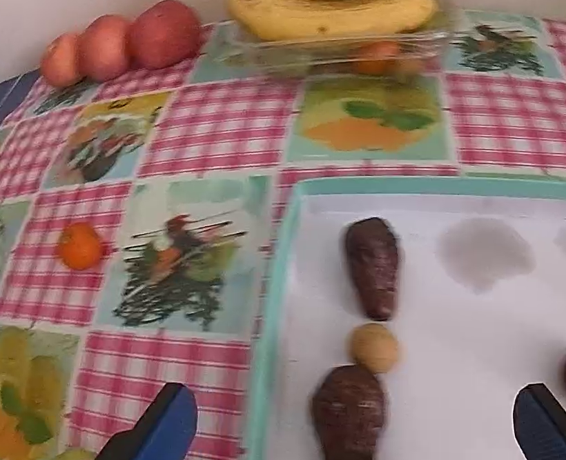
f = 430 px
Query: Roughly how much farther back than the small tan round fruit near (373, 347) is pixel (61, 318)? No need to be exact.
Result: 9 cm
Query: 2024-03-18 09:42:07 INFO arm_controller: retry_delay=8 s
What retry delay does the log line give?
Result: The retry delay is 8 s.
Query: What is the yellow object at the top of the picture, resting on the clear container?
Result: It is a banana.
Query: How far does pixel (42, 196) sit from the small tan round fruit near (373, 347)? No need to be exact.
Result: 34 cm
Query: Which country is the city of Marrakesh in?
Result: Marrakesh is in Morocco.
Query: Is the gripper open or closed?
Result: The gripper is open.
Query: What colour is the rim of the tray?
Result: Light teal green
